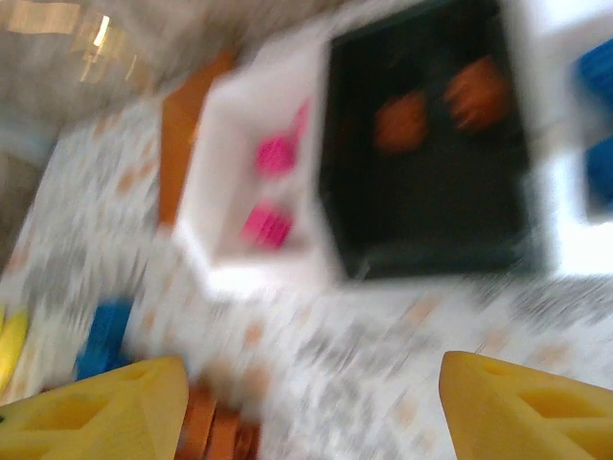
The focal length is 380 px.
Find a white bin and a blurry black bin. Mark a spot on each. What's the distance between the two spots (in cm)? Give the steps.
White bin: at (251, 274), depth: about 28.1 cm
Blurry black bin: at (427, 206), depth: about 26.9 cm
Gap in the image plane: about 13.8 cm
Depth gap = 28.1 - 26.9 = 1.2 cm
Distance = sqrt(gap in the image plane^2 + depth gap^2) = sqrt(13.8^2 + 1.2^2) = 13.9 cm
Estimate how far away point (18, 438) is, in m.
0.058
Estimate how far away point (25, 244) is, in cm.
60.7
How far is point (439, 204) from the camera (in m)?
0.265
